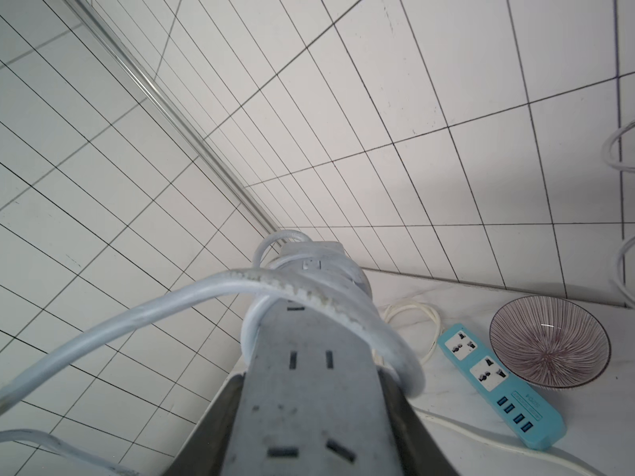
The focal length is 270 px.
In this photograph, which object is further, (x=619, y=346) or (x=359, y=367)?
(x=619, y=346)

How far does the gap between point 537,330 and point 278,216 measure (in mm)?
604

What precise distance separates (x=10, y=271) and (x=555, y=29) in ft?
2.811

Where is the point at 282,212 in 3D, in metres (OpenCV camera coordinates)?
(-0.099, -0.067, 0.741)

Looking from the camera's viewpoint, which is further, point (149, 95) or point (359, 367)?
point (149, 95)

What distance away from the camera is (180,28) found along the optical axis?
0.450m

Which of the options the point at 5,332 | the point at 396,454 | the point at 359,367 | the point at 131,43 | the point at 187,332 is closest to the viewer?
the point at 396,454

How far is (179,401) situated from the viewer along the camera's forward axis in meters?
0.695

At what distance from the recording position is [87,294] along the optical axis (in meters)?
0.567

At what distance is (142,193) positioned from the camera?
24.82 inches

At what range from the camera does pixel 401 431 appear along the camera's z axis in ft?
0.246

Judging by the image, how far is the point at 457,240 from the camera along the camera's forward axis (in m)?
0.448

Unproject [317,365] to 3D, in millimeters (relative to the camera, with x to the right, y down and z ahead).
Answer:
(0, 40, 89)

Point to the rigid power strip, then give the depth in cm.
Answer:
(310, 424), 7.3 cm

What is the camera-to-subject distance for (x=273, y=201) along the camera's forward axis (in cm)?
72.3

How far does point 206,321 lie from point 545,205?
2.487ft

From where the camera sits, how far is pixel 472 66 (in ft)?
0.880

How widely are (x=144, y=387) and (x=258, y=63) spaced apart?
0.722 metres
